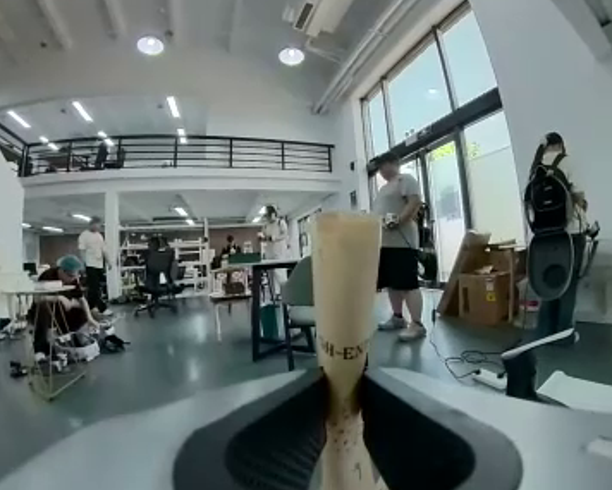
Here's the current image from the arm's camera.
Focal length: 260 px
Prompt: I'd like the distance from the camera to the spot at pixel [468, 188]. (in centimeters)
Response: roughly 323 centimeters

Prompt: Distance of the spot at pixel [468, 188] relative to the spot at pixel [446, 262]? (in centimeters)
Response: roughly 124 centimeters

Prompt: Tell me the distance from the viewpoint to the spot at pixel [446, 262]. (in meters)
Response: roughly 3.78 meters

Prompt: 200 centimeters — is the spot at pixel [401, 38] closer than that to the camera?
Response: nope

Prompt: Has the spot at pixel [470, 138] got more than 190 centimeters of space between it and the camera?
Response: yep

